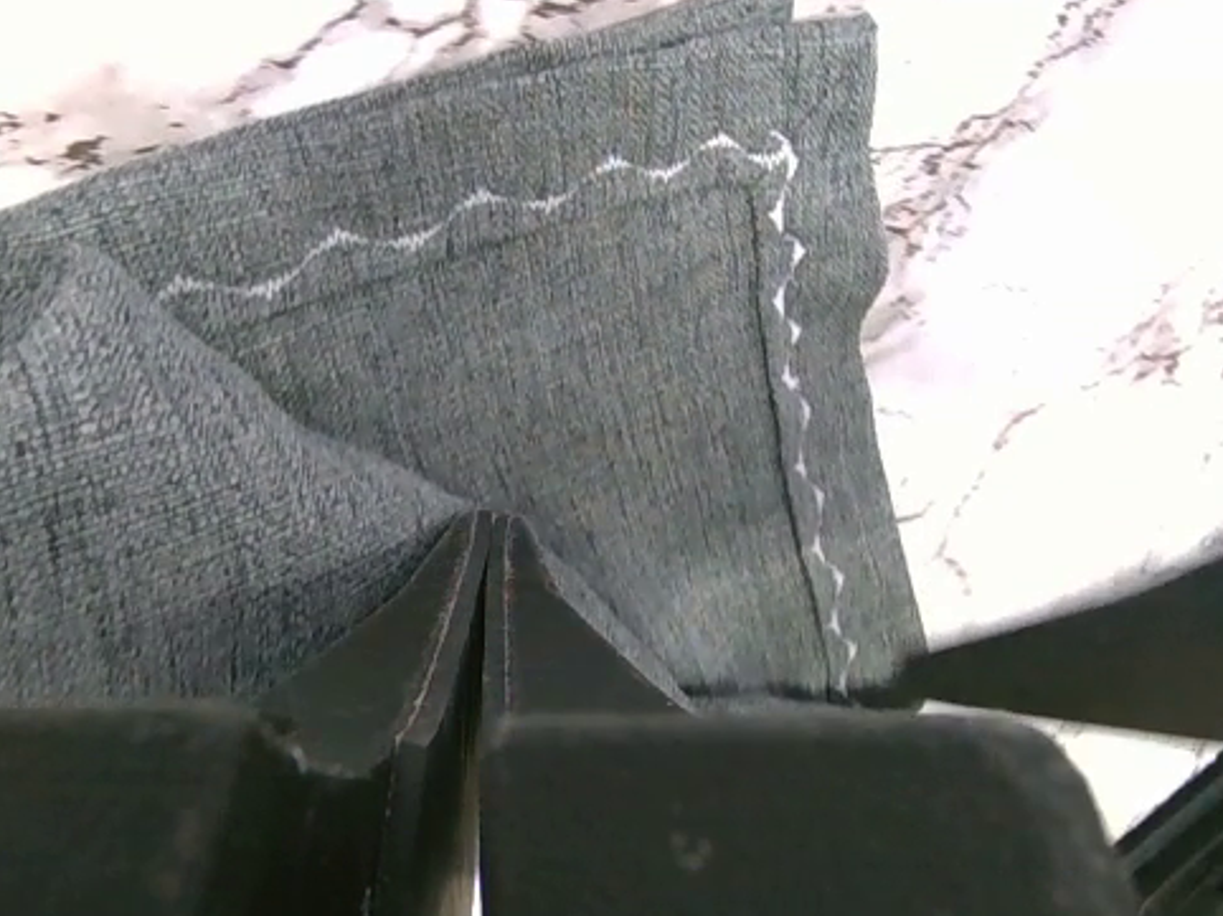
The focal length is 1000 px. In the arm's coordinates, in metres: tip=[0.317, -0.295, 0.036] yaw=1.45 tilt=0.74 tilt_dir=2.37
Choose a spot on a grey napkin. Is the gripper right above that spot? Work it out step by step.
Grey napkin: at (133, 430)
Spot straight below the gripper: (440, 500)
Error right in the image ≈ -0.047 m
Error up in the image ≈ 0.022 m
Image right, in the arm's axes = (cos(yaw), sin(yaw)) = (cos(1.45), sin(1.45)) = (0.121, 0.993)
Image up, in the arm's axes = (-sin(yaw), cos(yaw)) = (-0.993, 0.121)
Move = error right × image right + error up × image up = -0.047 × (0.121, 0.993) + 0.022 × (-0.993, 0.121) = (-0.028, -0.044) m
New position = tip + move = (0.317, -0.295) + (-0.028, -0.044) = (0.289, -0.339) m
Length of the move = √((-0.028)² + (-0.044)²) = 0.052 m
Lined up (within 0.02 m)? 0.052 ≥ 0.02, so no
